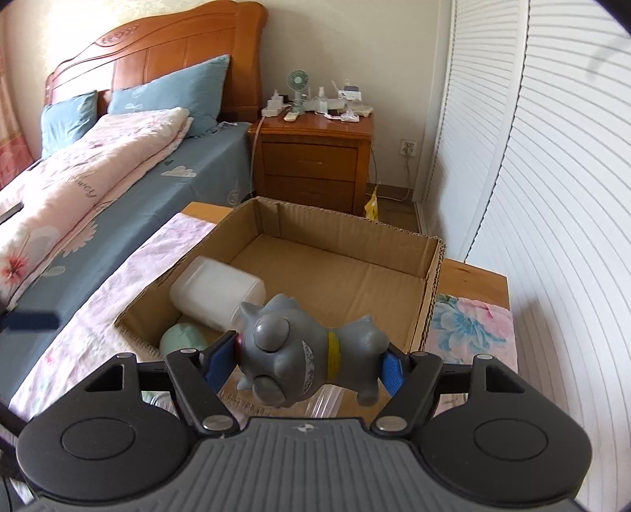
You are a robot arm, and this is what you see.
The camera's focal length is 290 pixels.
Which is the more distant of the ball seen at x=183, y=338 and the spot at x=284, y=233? the spot at x=284, y=233
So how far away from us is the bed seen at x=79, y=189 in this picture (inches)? 24.1 in
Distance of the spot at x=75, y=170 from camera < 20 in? nope
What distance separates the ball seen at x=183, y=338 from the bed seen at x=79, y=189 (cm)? 67.6 cm
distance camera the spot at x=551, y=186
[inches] 13.6 in
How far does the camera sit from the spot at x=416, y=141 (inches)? 51.5 in
